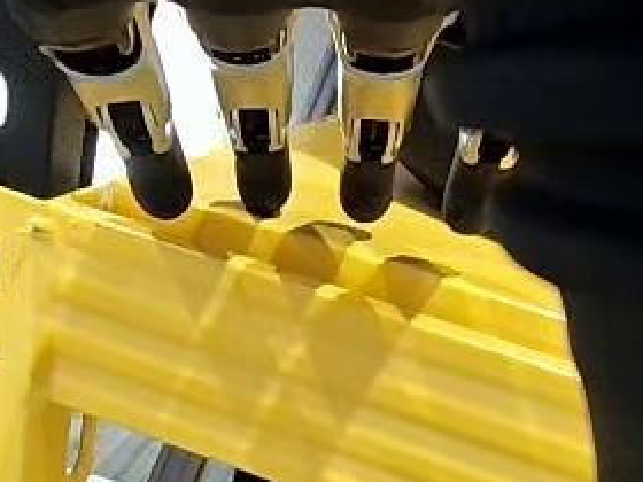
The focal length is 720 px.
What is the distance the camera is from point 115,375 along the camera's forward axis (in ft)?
0.541

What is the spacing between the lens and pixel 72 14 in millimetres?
101

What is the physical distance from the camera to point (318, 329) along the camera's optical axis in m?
0.150

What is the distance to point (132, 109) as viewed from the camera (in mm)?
146

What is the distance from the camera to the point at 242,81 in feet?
0.504

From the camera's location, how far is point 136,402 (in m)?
0.165

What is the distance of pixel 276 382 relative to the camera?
0.154 m

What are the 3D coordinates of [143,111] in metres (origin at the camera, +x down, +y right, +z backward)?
(-0.025, -0.035, -0.148)

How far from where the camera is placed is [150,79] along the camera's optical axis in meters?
0.144

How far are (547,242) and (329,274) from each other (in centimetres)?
10.4

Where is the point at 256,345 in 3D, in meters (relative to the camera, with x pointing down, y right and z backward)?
(0.023, -0.014, -0.154)

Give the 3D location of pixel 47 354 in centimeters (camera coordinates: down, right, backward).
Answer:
(2.7, -6.6, -16.9)

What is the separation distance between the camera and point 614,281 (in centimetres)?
5.5
